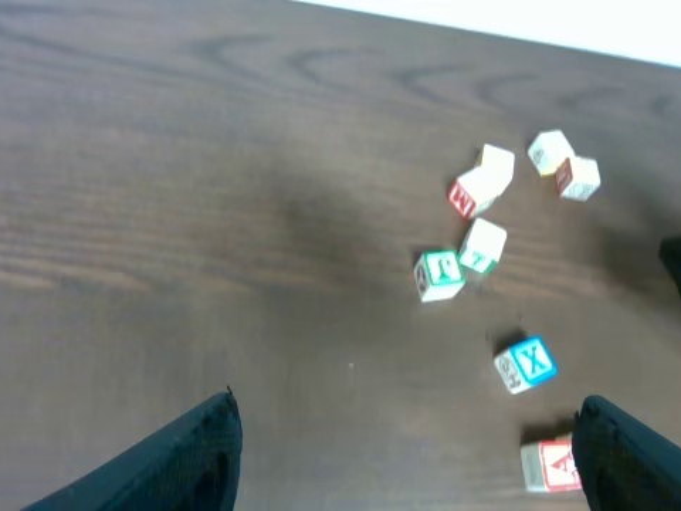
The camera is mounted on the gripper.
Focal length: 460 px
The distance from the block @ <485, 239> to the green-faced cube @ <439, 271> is 5.4 centimeters.
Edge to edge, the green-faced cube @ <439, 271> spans 3.8 centimeters.
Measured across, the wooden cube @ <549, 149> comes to 3.8 centimeters.
